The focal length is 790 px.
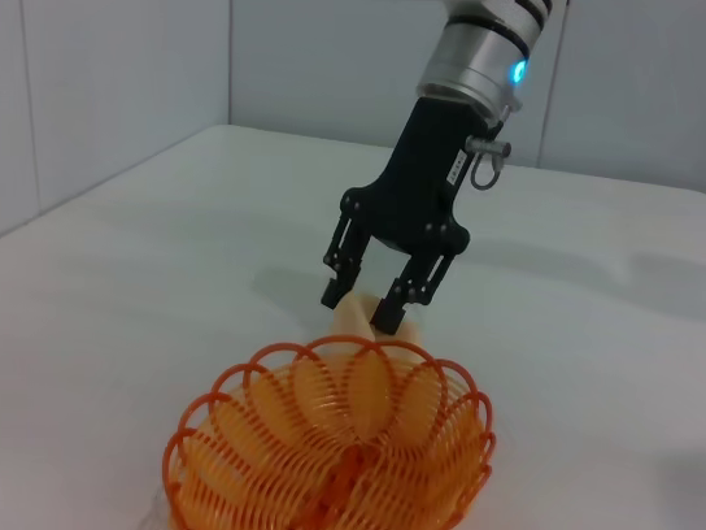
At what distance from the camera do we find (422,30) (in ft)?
2.850

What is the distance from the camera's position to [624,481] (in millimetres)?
421

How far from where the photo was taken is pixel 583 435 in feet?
1.488

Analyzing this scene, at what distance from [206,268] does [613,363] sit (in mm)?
297

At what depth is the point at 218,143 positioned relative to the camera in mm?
895

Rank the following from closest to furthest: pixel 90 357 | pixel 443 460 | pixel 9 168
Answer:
pixel 443 460 → pixel 90 357 → pixel 9 168

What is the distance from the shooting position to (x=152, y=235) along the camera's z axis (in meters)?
0.644

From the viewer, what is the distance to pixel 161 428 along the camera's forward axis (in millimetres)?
420

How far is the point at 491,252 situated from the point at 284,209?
0.190 m

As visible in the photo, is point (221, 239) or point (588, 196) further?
point (588, 196)

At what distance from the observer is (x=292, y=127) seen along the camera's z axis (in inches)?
37.24

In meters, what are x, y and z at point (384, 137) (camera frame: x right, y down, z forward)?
(0.037, -0.150, 0.926)

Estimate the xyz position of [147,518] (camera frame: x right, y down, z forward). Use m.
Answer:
(-0.093, 0.115, 0.359)

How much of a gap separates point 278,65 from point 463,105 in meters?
0.504

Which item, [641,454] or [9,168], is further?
[9,168]

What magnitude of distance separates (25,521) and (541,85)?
70.8cm

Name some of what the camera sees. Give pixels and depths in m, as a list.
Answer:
- pastry (353, 318): 0.486 m

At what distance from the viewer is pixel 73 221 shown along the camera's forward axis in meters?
0.653
